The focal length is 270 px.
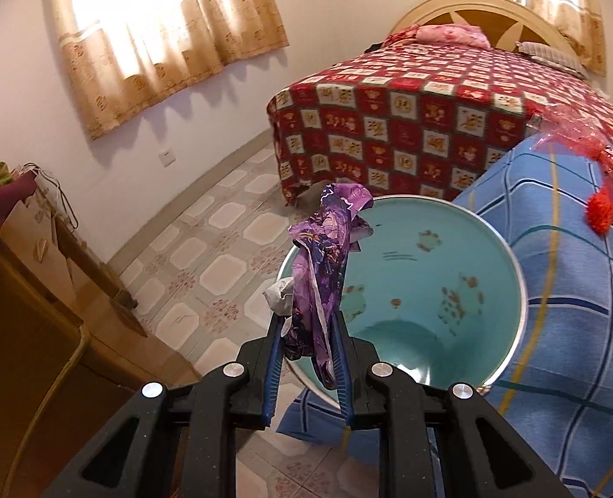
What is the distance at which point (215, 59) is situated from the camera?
1.223 metres

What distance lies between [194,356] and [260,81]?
180.6 cm

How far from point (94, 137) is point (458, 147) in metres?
1.489

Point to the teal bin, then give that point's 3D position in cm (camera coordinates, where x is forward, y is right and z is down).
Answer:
[458, 298], at (29.0, 18.9, 6.1)

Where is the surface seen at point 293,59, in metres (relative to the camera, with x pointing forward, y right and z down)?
(1.818, -0.108, -1.565)

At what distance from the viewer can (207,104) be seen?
1427 mm

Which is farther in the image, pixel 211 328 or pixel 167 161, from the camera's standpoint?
pixel 167 161

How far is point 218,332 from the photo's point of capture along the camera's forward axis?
91.3 cm

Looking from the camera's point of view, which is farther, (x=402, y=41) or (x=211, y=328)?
(x=402, y=41)

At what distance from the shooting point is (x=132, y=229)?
1.314 metres

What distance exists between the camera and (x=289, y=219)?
1.245 metres

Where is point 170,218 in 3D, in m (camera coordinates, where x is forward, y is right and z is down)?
(1.495, -0.835, -0.188)

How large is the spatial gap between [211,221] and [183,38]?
43.88 inches

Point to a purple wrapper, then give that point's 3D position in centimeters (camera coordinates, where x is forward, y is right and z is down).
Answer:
[328, 272], at (12.5, 1.0, 1.1)

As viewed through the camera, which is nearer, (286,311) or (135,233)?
(286,311)

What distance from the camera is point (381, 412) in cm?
6.0

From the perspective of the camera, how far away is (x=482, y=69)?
2.355ft

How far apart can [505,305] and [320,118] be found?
0.849 metres

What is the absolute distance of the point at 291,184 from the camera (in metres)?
1.144
